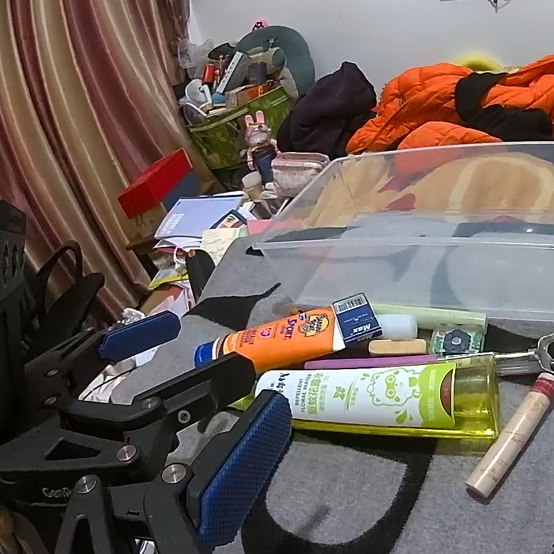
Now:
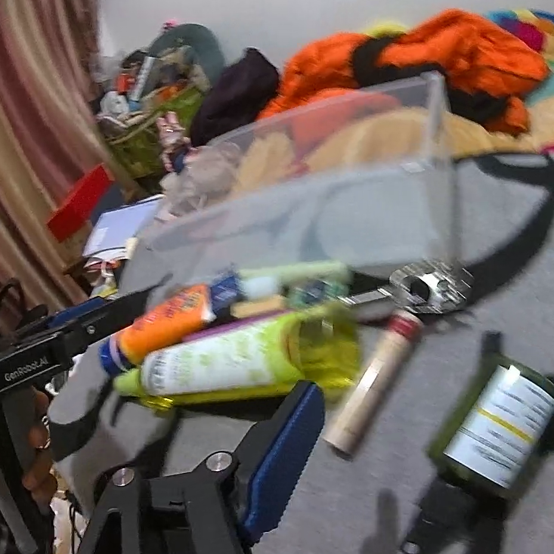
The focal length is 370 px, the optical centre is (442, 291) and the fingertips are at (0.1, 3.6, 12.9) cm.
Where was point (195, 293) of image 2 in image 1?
[319, 318]
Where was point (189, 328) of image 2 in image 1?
[315, 354]
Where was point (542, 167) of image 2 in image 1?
out of view
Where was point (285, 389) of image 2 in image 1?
[427, 432]
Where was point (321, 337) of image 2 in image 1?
[476, 389]
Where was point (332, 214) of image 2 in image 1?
[464, 263]
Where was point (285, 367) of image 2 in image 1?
[438, 414]
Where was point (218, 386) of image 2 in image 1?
[353, 420]
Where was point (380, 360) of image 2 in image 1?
[522, 414]
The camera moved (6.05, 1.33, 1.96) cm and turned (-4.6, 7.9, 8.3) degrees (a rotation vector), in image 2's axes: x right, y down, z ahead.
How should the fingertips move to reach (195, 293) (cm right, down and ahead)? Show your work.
Same point in image 1: (319, 318)
Lens distortion: too large to triangulate
Depth by eye ≈ 23.4 cm
Right of the camera ≈ -18.7 cm
Down from the camera ≈ 0.2 cm
From the fingertips = (right, down, depth) - fingertips = (-18.7, 0.2, 23.4) - (0.1, 3.6, 12.9) = (-18.8, -3.4, 10.5) cm
Between the fingers? no
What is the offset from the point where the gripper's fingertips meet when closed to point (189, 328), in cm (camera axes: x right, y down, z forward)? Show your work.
Same point in image 1: (315, 354)
Lens distortion: too large to triangulate
Depth by eye ≈ 21.5 cm
Right of the camera ≈ -17.8 cm
Down from the camera ≈ 2.7 cm
From the fingertips = (right, down, depth) - fingertips = (-17.8, 2.7, 21.5) - (0.1, 3.6, 12.9) = (-17.9, -0.9, 8.6) cm
Between the fingers? no
